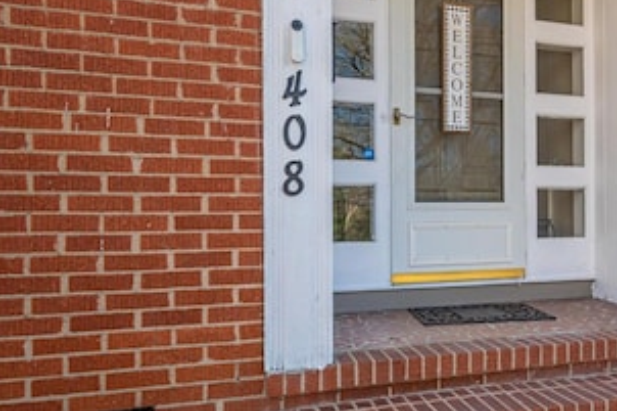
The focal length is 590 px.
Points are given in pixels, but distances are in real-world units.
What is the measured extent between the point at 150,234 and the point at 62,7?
0.85 meters

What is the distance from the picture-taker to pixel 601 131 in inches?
140

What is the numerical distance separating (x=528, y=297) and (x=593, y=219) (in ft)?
2.31

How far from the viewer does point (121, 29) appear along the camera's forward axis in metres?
2.32

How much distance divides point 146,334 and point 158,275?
0.72 feet

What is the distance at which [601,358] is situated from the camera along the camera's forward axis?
2508 mm

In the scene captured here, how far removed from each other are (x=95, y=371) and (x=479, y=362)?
4.87ft

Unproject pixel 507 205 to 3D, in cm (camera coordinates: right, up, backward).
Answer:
(129, 0, -359)

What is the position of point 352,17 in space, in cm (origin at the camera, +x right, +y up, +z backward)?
(28, 109, -344)

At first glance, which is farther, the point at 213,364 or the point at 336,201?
the point at 336,201

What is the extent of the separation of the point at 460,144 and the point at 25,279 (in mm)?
2428

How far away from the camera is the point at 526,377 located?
8.14ft

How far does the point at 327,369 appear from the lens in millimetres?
2351

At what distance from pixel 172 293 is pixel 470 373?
49.3 inches

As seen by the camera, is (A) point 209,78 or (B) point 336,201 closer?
(A) point 209,78

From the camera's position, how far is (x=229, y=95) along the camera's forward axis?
2369 millimetres

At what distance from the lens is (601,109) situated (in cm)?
357

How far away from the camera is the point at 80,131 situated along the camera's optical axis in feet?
7.53

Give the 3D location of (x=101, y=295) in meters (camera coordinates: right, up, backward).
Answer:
(-0.71, -0.32, -2.29)

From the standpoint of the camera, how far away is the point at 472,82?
3.60m
